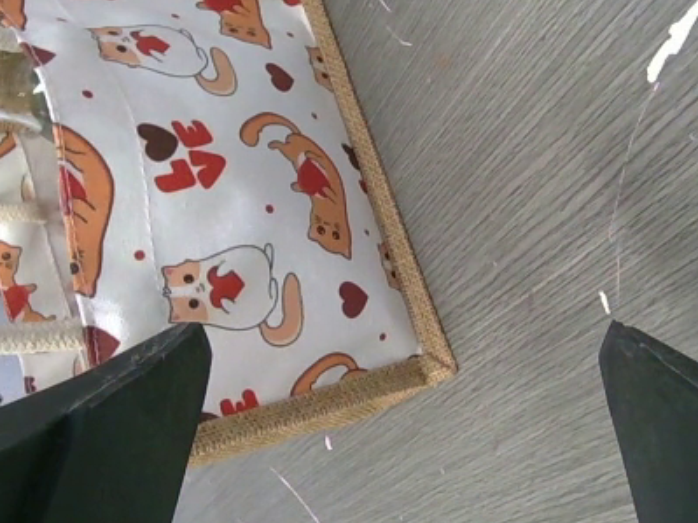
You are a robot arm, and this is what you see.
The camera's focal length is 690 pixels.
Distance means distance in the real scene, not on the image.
how far apart the spot at pixel [691, 111] and the spot at pixel [681, 331]
2.8 inches
Is the spot at pixel [326, 83] farther from the camera than the spot at pixel [181, 308]? Yes or no?
yes
Can you measure the spot at pixel [326, 83] to the spot at pixel [691, 333]?
8.3 inches
How far does the camera sit from the spot at pixel [691, 333]?
8.3 inches
Is the distance from the camera to the spot at pixel [681, 331] greater than the distance to the spot at pixel [212, 301]? Yes or no?
no
What's the z-distance of the spot at pixel [186, 189] from the camera?
10.6 inches
How far is the spot at pixel [186, 189] away from the spot at pixel [212, 301]?
1.7 inches
distance from camera to the spot at pixel [691, 111]?
7.9 inches
